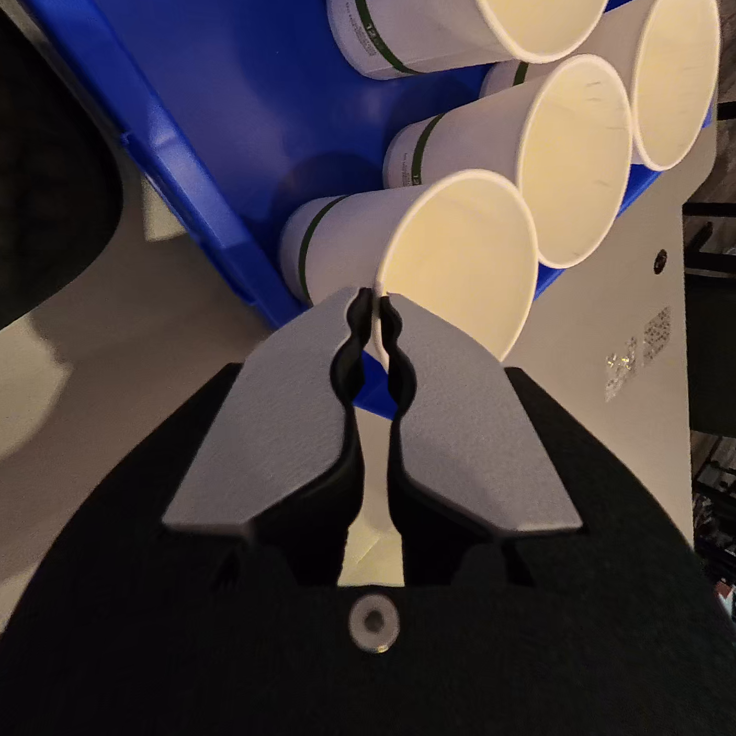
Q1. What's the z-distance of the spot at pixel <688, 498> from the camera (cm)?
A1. 101.9

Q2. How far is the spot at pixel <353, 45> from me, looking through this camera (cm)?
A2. 19.5

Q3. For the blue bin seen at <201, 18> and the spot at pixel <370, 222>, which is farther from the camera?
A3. blue bin seen at <201, 18>

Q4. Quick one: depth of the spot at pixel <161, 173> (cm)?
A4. 15.0

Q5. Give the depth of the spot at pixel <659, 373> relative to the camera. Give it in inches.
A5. 27.1

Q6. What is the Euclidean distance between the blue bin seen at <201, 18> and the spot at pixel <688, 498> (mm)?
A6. 1271

